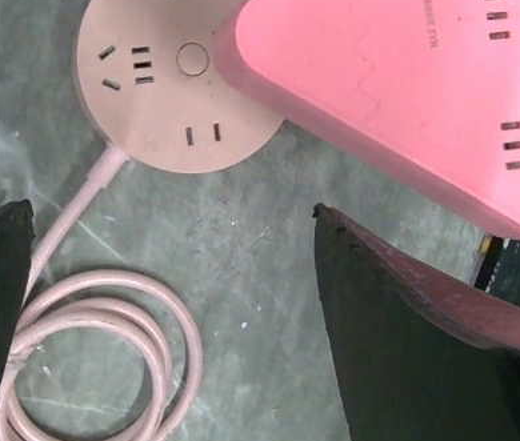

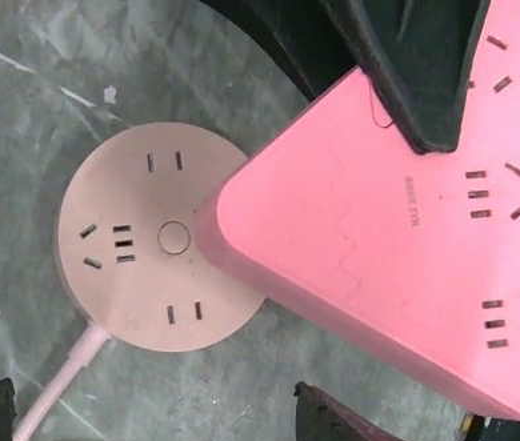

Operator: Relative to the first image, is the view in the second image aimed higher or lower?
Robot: higher
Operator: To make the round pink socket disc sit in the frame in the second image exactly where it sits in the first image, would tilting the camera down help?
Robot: yes
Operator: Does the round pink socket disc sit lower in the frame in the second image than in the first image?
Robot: yes
